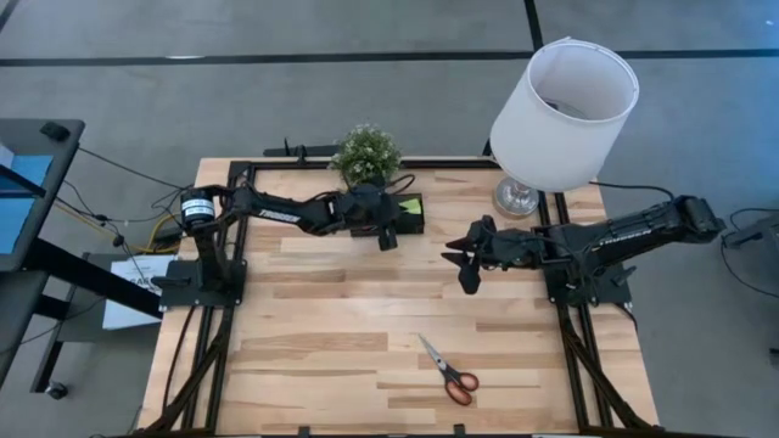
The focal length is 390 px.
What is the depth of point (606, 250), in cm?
85.5
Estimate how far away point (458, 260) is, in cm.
85.5
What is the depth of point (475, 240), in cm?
76.8
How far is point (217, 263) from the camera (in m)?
0.882
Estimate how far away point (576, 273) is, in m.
0.897
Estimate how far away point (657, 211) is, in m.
0.689
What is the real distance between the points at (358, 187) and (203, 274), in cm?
40.8
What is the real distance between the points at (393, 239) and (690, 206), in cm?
59.6
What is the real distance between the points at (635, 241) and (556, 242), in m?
0.205
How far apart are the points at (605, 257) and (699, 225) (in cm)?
19.2
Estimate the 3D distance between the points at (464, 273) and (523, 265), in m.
0.118
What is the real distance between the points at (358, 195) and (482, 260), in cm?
29.7
